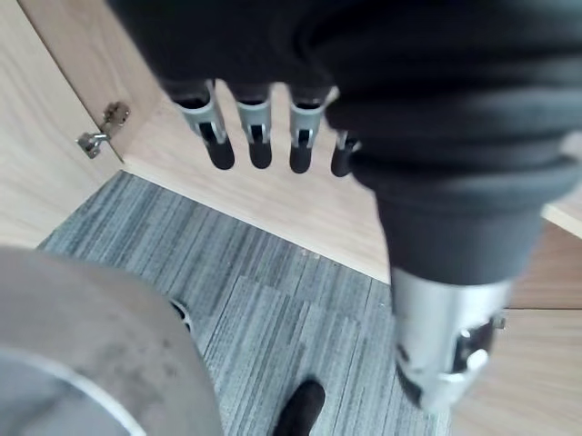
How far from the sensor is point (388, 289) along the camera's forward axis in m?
0.707

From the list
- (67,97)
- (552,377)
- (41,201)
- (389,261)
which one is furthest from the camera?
(552,377)

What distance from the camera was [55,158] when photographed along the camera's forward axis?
382 mm

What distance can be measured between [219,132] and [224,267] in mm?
512

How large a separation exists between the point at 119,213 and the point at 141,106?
0.721 feet

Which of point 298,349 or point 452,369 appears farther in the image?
point 298,349

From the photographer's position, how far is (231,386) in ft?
1.829

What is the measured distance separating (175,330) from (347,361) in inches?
25.00

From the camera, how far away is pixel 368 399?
62.9cm

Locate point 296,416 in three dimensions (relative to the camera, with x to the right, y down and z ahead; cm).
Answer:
(-0.4, 38.6, 55.5)

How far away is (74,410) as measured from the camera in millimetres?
74

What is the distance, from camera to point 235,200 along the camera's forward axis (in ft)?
1.894

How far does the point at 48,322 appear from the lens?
6.3 centimetres

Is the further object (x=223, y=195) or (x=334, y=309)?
(x=334, y=309)

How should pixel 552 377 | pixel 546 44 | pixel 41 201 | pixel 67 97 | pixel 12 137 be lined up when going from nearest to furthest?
pixel 546 44 → pixel 12 137 → pixel 67 97 → pixel 41 201 → pixel 552 377

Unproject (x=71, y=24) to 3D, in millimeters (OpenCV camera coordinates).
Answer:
(-240, -212, 288)

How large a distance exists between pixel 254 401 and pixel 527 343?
0.538 m

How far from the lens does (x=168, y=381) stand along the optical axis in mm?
72

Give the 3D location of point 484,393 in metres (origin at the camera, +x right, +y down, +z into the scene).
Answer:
(0.381, 0.348, 0.565)

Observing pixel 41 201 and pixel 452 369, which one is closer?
pixel 452 369

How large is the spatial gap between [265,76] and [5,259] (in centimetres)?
7.9

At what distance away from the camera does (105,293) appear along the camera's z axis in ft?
0.247

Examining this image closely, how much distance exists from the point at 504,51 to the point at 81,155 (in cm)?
53.5
